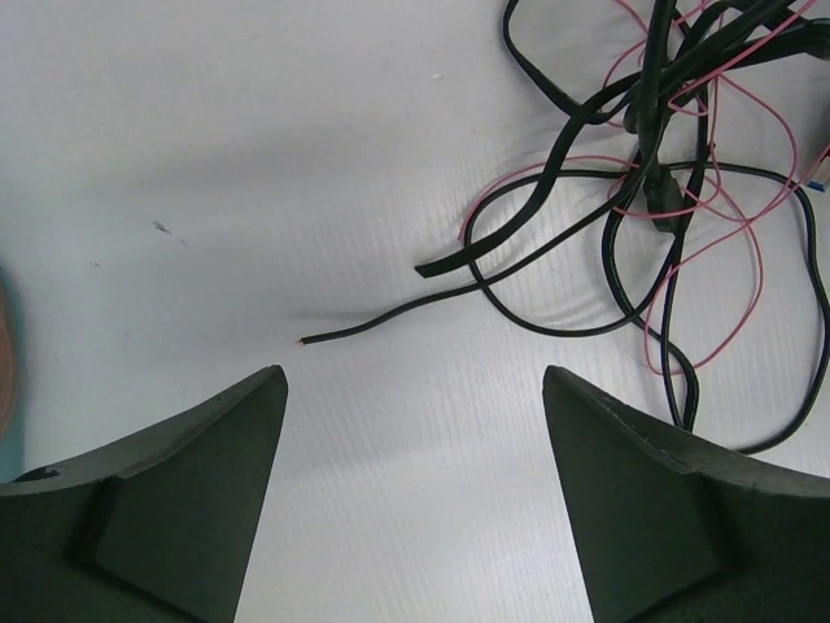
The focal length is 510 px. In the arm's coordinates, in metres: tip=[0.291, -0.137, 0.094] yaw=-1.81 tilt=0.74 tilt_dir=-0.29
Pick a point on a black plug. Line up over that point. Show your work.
Black plug: at (664, 195)
Going straight down, the gripper lands at: (405, 329)
Offset right in the image ≈ 0.112 m
Offset up in the image ≈ 0.059 m
Image right, in the arm's axes = (cos(yaw), sin(yaw)) = (cos(-1.81), sin(-1.81)) = (-0.237, -0.972)
Image up, in the arm's axes = (-sin(yaw), cos(yaw)) = (0.972, -0.237)
Move = offset right × image right + offset up × image up = 0.112 × (-0.237, -0.972) + 0.059 × (0.972, -0.237) = (0.031, -0.123) m
Target = tip + move = (0.291, -0.137) + (0.031, -0.123) = (0.322, -0.260) m
Distance to move = √(0.031² + (-0.123)²) = 0.127 m
Already lined up (within 0.02 m)? 0.127 ≥ 0.02, so no
